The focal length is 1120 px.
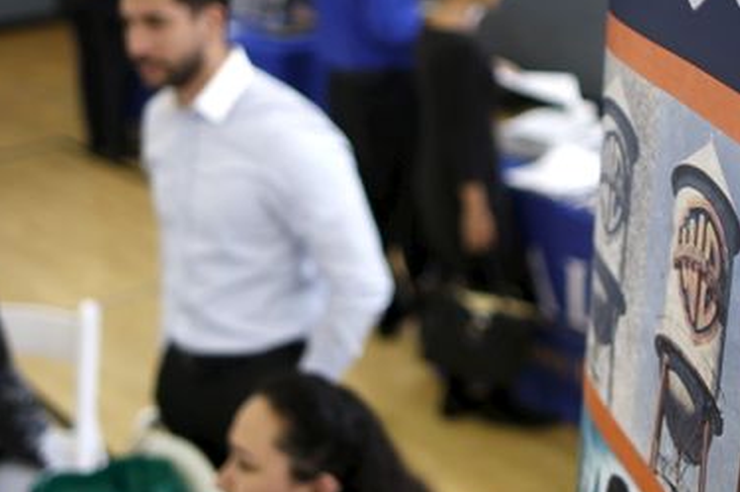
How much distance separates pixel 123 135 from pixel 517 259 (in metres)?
3.54

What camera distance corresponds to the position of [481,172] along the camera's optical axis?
353 centimetres

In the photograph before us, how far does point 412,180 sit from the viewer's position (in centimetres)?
443

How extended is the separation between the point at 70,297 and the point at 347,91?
1570mm

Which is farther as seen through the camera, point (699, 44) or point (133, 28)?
point (133, 28)

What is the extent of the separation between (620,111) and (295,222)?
1.40 meters

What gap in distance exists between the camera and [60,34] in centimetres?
1015

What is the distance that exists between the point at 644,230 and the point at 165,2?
1585mm

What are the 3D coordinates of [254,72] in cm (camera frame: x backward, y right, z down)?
(-234, -24, -36)

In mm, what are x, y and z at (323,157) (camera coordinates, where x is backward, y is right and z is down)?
(-2246, -94, -177)

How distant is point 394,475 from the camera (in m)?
1.70

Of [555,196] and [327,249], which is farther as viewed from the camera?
[555,196]

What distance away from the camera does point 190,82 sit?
227 centimetres

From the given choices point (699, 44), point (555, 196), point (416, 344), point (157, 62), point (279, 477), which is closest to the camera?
point (699, 44)

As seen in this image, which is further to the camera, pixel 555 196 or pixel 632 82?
pixel 555 196

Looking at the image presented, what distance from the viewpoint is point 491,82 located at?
11.5ft

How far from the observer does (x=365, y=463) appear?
1680mm

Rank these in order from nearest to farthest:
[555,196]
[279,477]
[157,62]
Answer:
[279,477], [157,62], [555,196]

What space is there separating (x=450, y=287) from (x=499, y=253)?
0.20 m

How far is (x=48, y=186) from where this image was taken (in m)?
6.40

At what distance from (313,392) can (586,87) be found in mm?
4546

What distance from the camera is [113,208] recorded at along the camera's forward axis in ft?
19.8

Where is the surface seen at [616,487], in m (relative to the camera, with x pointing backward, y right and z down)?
(-0.95, 0.21, 0.20)
